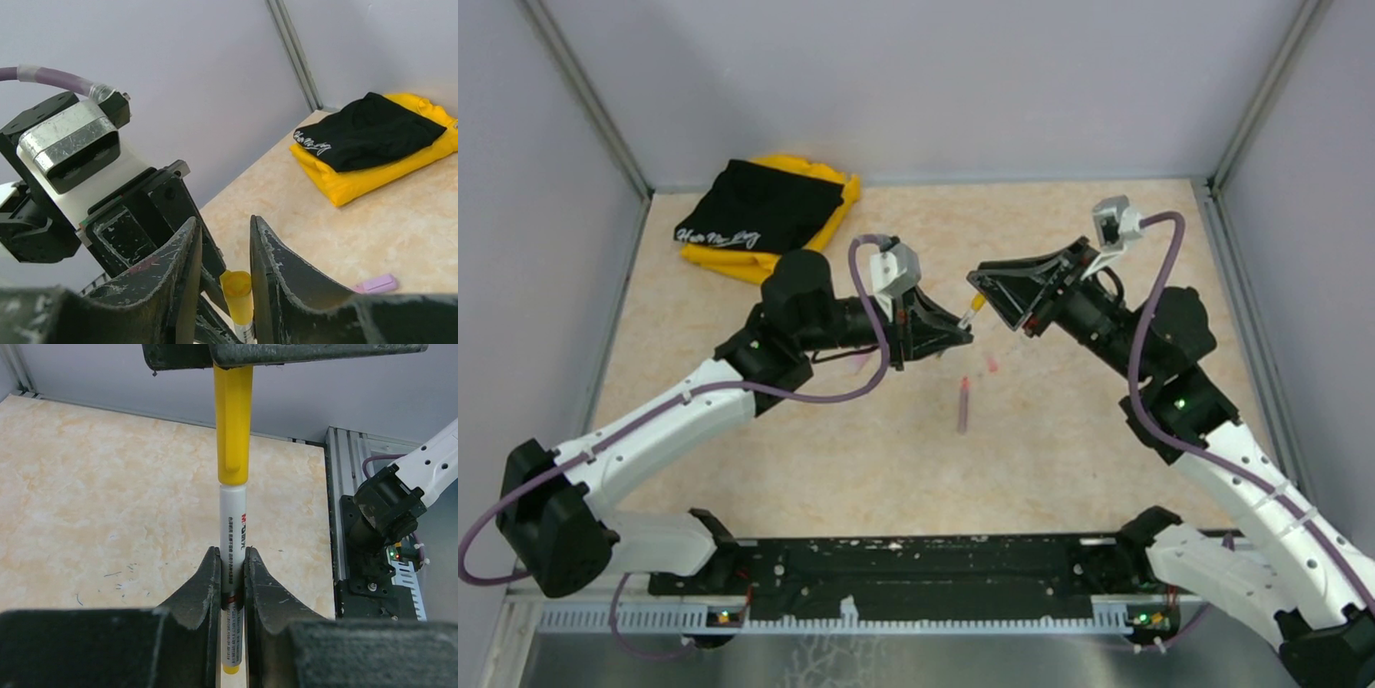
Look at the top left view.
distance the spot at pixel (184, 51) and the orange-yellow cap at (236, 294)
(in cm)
74 centimetres
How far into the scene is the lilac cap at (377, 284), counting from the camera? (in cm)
49 centimetres
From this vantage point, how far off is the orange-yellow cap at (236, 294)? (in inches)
6 inches
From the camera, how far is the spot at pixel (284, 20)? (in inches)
35 inches
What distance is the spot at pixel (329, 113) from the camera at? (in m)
0.96 metres
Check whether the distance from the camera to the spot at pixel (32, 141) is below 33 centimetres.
yes
